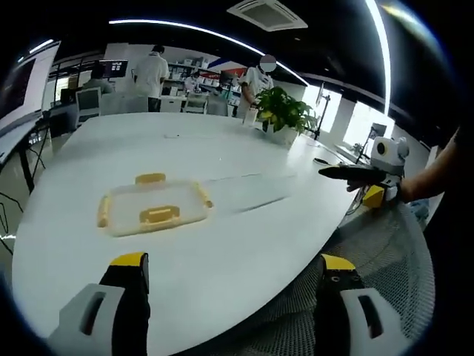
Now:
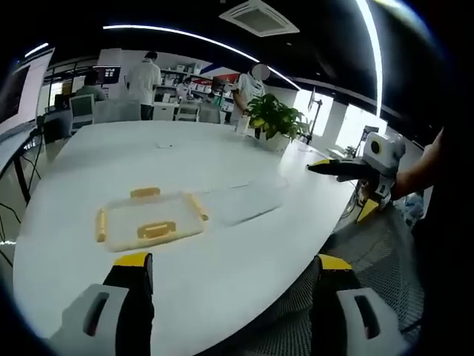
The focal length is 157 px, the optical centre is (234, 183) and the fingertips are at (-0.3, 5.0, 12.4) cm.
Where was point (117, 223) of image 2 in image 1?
[120, 208]
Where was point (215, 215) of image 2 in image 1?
[221, 203]
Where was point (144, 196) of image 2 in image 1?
[149, 183]
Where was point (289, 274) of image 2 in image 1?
[294, 269]
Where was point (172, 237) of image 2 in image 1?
[175, 223]
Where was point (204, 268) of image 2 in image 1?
[206, 256]
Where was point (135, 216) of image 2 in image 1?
[139, 201]
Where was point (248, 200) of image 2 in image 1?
[254, 189]
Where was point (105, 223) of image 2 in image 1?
[108, 208]
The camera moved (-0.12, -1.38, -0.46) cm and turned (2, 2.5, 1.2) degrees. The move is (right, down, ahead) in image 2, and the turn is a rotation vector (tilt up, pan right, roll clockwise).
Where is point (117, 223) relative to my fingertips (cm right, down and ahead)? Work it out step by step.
Match in image 1: (120, 208)
Lens distortion: too large to triangulate
Estimated depth ≈ 20.8 cm
Right of the camera ≈ -20.1 cm
Down from the camera ≈ 6.8 cm
From the fingertips = (right, down, depth) − fingertips = (-20.1, 6.8, 20.8) − (-0.3, 5.0, 12.4) = (-19.8, 1.8, 8.4) cm
Would the fingertips close on that exact spot? no
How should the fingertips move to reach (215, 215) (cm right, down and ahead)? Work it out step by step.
Match in image 1: (221, 203)
Lens distortion: small
Corrected for the turn = (221, 203) rotated by (-2, -2.5, -1.2) degrees = (214, 209)
Disparity in y = 209 − 215 = -6 px, too small to triangulate
Estimated depth ≈ 30.4 cm
Right of the camera = (x − centre x) × depth ÷ focal length = (215 − 234) × 30.4 ÷ 157 = -3.7 cm
Down from the camera = (y − centre y) × depth ÷ focal length = (215 − 183) × 30.4 ÷ 157 = 6.2 cm
From the fingertips = (right, down, depth) − fingertips = (-3.7, 6.2, 30.4) − (-0.3, 5.0, 12.4) = (-3.4, 1.2, 18.0) cm
Would the fingertips close on that exact spot? no
